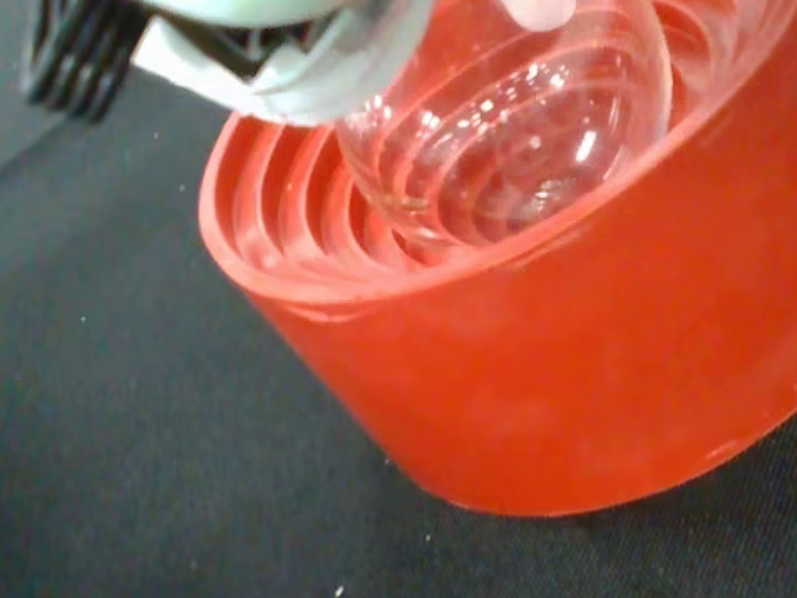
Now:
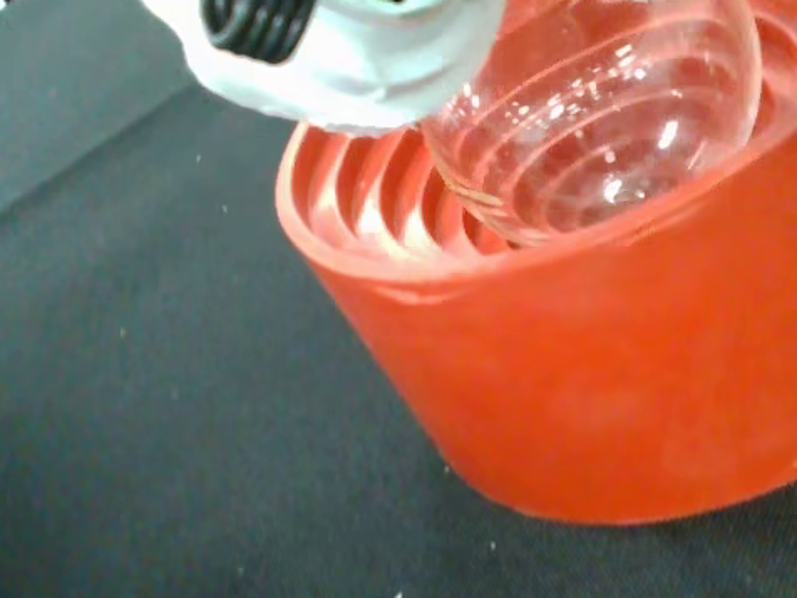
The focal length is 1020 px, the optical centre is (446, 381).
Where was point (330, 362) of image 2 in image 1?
[281, 350]
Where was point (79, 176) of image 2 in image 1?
[42, 153]
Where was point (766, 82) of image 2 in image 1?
[679, 78]
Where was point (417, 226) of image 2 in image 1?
[345, 232]
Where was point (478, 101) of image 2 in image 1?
[389, 112]
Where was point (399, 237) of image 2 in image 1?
[325, 244]
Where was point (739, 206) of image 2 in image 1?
[625, 226]
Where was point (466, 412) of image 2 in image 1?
[390, 417]
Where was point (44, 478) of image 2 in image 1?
[11, 470]
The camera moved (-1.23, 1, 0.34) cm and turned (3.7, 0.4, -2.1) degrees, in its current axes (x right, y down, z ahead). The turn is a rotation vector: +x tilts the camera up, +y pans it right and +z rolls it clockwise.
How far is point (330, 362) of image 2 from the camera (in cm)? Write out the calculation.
Match in image 1: (281, 350)
Lens distortion: small
Corrected for the turn = (281, 350) rotated by (-3.7, -0.4, 2.1) degrees = (274, 410)
Disparity in x = 274 − 330 = -56 px
Pixels from centre = 274 − 446 = -172 px
Depth = (focal length × move right − pixels from centre × move ahead) / disparity = (1020 × (-1.23) − (-172) × 0.34) / (-56) = (-1254.6 − (-58.48)) / (-56) = -1196.12 / (-56) = 21.4 cm
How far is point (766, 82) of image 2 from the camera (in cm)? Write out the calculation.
Match in image 1: (679, 78)
Lens distortion: small
Corrected for the turn = (679, 78) rotated by (-3.7, -0.4, 2.1) degrees = (677, 157)
Disparity in x = 677 − 766 = -89 px
Pixels from centre = 677 − 446 = 231 px
Depth = (focal length × move right − pixels from centre × move ahead) / disparity = (1020 × (-1.23) − 231 × 0.34) / (-89) = (-1254.6 − 78.54) / (-89) = -1333.14 / (-89) = 15.0 cm
